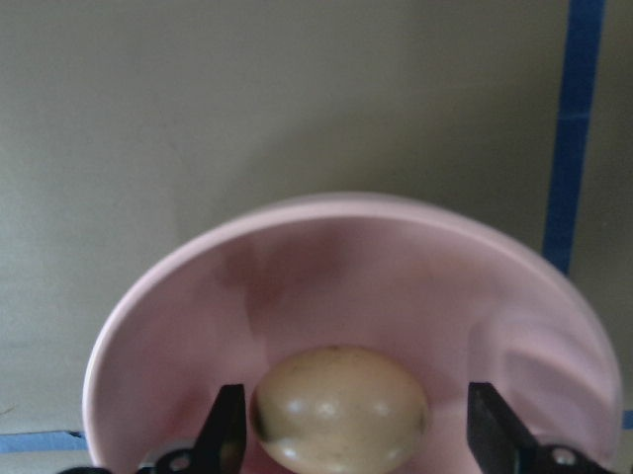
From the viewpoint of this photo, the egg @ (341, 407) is 139 millimeters away.
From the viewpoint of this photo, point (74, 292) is 165 millimeters away.
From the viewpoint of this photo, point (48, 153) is 146 millimeters away.
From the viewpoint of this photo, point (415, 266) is 141 millimeters away.
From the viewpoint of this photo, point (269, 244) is 135 millimeters away.
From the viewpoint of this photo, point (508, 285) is 117 millimeters away.
